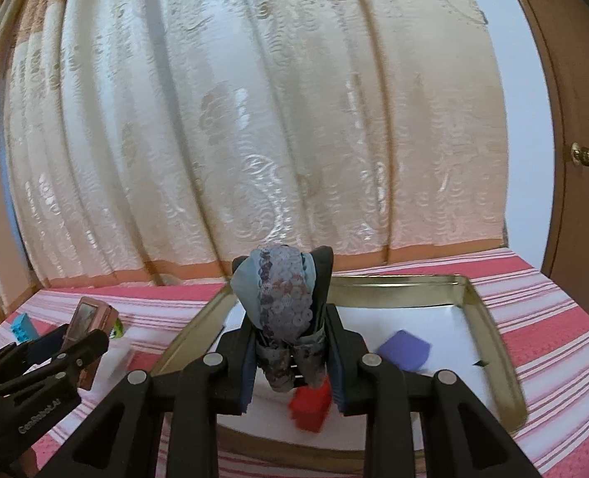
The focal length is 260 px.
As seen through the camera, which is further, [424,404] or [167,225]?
[167,225]

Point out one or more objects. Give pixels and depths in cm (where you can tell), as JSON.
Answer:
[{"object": "tray", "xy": [494, 333], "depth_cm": 15.6}, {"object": "knob", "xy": [581, 154]}, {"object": "grey-blue sequinned pouch", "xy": [283, 295], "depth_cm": 8.8}]

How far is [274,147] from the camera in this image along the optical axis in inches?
12.77

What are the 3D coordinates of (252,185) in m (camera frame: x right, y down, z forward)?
(-0.058, -0.075, 0.349)

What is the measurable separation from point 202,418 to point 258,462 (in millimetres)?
148

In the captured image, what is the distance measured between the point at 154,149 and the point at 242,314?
0.886 ft

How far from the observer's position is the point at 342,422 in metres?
0.16

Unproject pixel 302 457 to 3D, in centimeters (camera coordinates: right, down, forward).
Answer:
(0.6, 13.5, 11.4)

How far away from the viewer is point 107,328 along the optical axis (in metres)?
0.15

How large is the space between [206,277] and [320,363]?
355 mm

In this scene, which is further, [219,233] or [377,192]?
[219,233]

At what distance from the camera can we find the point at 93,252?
1.314 ft

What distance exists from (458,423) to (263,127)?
34.4 cm

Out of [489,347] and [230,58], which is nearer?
[489,347]

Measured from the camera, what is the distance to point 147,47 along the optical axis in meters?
0.25

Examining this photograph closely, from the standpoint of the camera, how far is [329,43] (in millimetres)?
261

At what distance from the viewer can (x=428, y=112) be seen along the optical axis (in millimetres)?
285

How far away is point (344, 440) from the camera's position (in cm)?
14.1
